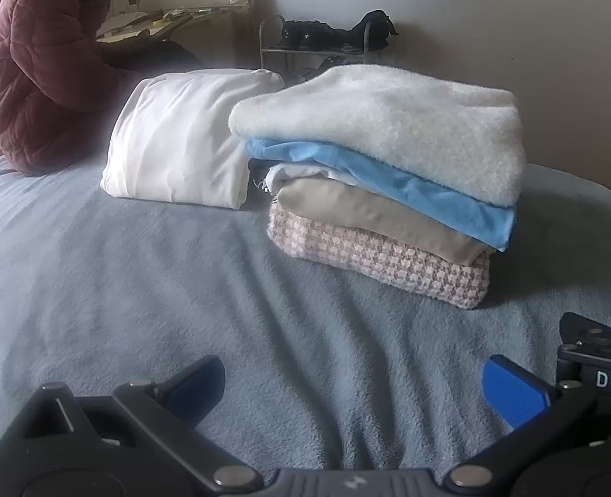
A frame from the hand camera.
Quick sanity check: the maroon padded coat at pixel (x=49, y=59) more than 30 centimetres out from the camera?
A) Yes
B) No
A) Yes

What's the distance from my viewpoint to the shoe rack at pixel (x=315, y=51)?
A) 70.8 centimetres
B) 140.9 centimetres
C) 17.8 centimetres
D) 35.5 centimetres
B) 140.9 centimetres

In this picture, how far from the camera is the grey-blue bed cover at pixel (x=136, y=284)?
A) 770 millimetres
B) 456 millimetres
B) 456 millimetres

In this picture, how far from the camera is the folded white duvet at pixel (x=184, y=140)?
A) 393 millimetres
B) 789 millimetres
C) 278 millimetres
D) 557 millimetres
D) 557 millimetres

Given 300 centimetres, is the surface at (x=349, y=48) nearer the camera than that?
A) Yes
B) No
A) Yes

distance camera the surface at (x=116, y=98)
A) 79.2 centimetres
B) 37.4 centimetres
A) 79.2 centimetres

